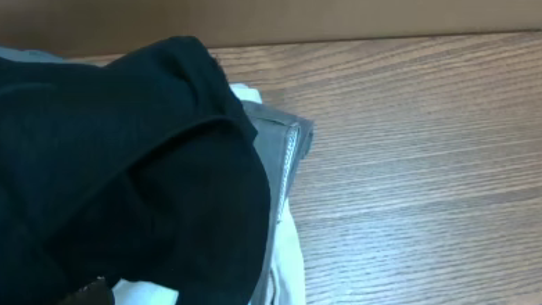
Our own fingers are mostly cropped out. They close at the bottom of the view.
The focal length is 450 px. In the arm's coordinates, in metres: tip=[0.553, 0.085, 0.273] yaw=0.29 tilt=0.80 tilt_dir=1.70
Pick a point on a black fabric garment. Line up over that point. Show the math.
Black fabric garment: pixel (74, 171)
Going straight down, the gripper lands at: (271, 299)
Gap right in the picture ≈ -0.079 m
Gap up in the picture ≈ 0.041 m
Picture right, in the arm's axes = (cos(yaw), sin(yaw)) = (cos(0.29), sin(0.29)) = (0.958, 0.286)
Picture up, in the arm's axes = (-sin(yaw), cos(yaw)) = (-0.286, 0.958)
Move = gap right × picture right + gap up × picture up = -0.079 × (0.958, 0.286) + 0.041 × (-0.286, 0.958) = (-0.087, 0.017) m
Target = tip + move = (0.553, 0.085) + (-0.087, 0.017) = (0.466, 0.102) m
Length of the move = √((-0.087)² + 0.017²) = 0.089 m
Lined up before moving (within 0.02 m)? 0.089 ≥ 0.02, so no
